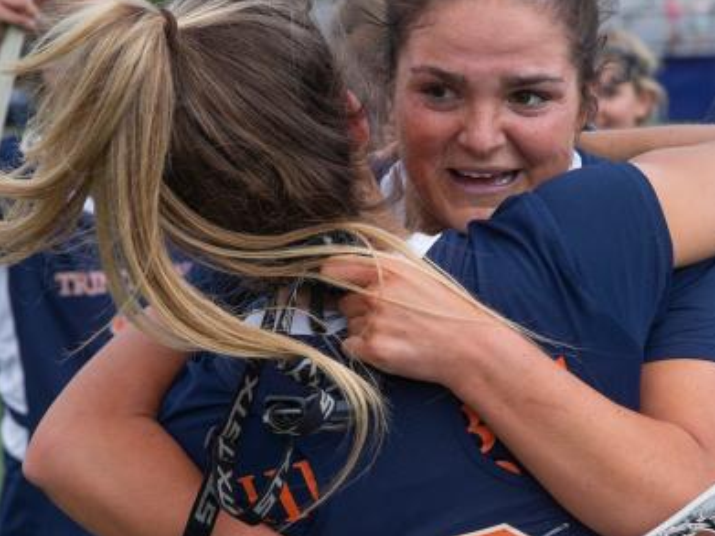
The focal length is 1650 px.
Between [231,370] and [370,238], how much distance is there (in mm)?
233

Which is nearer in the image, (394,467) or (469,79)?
(394,467)

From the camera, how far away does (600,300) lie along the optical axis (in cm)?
194

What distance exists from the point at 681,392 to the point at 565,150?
1.46ft

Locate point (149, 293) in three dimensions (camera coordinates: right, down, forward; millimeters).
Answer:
(-230, 29, 1859)

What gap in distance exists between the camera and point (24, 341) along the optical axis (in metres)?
3.97

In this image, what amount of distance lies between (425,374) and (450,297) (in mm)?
92

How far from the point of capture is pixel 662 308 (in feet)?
6.69

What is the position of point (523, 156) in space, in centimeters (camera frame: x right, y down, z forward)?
(23, -15, 227)

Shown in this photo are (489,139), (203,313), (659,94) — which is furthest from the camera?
(659,94)

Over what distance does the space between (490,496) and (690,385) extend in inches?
11.6

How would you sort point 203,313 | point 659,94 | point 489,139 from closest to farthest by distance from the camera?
point 203,313
point 489,139
point 659,94

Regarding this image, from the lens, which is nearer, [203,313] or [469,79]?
[203,313]

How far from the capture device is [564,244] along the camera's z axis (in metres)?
1.93

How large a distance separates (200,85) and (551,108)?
0.57m

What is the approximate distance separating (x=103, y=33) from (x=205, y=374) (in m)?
0.43

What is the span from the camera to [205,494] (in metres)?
1.94

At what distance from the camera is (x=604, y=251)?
1.94 metres

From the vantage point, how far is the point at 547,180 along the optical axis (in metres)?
2.09

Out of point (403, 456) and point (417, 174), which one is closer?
point (403, 456)

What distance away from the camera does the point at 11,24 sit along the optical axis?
3.88 m

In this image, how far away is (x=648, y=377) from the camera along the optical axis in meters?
2.02

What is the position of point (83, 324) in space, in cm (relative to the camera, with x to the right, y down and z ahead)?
(-64, 13, 395)
